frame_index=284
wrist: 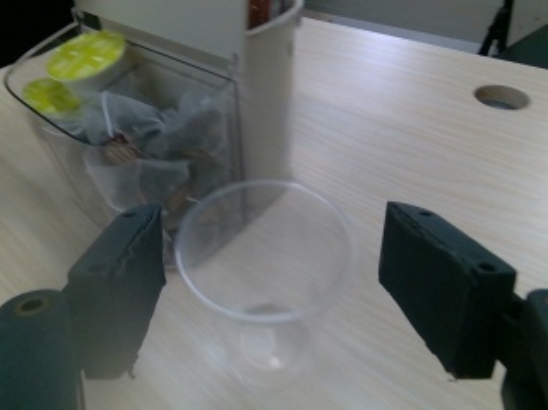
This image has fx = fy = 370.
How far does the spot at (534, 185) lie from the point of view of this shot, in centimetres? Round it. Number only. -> 30
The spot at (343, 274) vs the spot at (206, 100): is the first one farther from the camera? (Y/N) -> N
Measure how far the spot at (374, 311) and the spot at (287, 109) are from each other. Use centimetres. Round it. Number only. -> 14
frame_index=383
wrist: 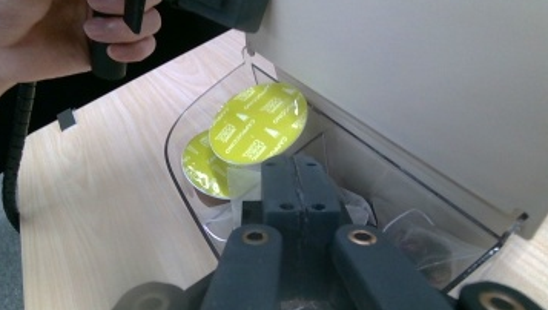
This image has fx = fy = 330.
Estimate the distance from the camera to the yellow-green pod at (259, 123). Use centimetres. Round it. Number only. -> 17
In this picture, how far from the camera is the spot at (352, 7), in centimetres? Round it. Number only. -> 12
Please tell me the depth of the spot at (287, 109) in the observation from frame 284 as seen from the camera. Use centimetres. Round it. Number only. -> 25
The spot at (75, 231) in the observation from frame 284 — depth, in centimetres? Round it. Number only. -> 27
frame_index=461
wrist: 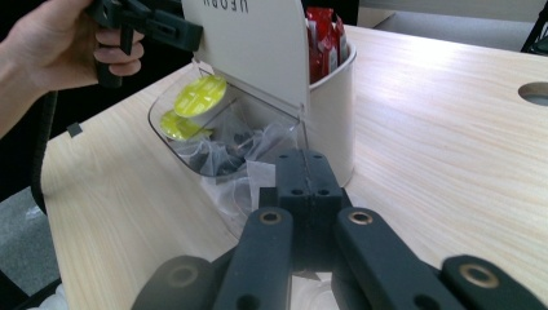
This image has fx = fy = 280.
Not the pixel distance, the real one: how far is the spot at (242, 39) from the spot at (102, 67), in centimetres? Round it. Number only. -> 19
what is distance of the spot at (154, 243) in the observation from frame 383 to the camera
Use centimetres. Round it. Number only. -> 27
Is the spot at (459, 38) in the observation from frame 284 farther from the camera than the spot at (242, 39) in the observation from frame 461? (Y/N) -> Y
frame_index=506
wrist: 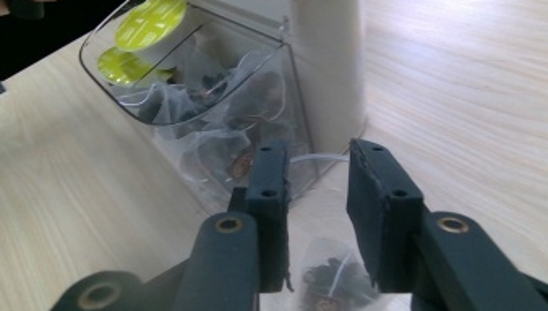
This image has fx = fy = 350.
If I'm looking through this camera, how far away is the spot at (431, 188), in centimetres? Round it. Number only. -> 23
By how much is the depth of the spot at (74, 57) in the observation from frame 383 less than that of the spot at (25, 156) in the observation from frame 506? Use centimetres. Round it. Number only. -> 14
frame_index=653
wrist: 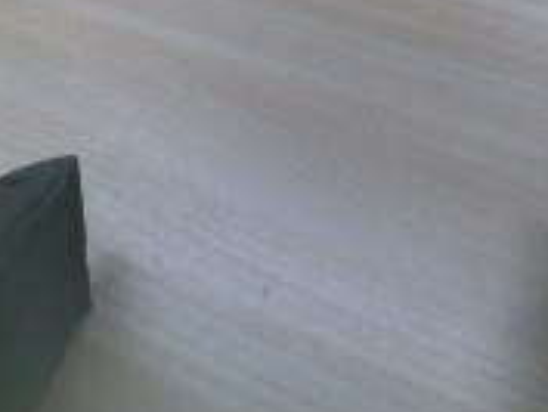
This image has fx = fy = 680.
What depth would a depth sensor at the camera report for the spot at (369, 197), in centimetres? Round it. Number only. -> 12
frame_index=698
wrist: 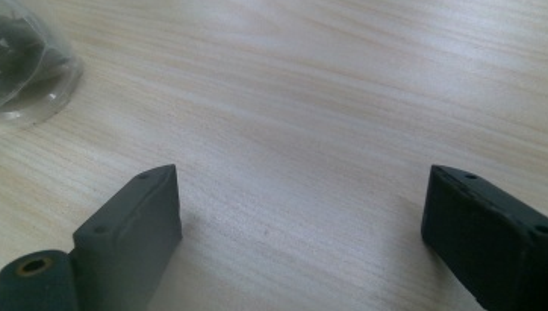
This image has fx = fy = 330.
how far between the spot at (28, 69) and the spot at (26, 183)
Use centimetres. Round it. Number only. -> 4
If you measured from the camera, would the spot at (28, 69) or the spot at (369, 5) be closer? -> spot at (28, 69)
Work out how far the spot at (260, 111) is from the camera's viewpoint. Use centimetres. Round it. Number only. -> 13
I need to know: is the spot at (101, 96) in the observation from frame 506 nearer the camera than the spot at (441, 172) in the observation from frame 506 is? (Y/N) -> N
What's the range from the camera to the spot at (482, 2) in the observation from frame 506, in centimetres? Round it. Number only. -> 35
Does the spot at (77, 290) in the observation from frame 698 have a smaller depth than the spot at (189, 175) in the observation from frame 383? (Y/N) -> Y
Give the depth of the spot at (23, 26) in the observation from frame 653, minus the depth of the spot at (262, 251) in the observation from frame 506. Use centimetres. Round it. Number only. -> 5
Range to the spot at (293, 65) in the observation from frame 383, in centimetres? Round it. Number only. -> 16
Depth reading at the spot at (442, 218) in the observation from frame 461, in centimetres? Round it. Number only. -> 24
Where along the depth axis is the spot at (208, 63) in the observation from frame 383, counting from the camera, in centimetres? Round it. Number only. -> 46
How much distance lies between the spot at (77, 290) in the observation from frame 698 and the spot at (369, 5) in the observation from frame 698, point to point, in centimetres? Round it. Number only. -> 17
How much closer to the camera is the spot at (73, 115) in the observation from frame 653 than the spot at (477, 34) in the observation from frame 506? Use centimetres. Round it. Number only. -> 19
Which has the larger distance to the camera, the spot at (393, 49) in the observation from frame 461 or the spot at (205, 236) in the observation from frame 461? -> spot at (393, 49) in the observation from frame 461
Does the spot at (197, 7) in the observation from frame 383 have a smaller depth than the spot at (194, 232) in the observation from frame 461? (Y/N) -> Y
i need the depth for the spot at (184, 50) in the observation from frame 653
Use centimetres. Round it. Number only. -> 13
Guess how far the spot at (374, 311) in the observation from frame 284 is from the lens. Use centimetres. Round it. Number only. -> 23
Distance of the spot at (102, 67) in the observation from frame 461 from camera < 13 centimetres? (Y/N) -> N
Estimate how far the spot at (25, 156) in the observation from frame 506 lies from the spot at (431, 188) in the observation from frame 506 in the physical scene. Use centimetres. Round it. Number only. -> 38
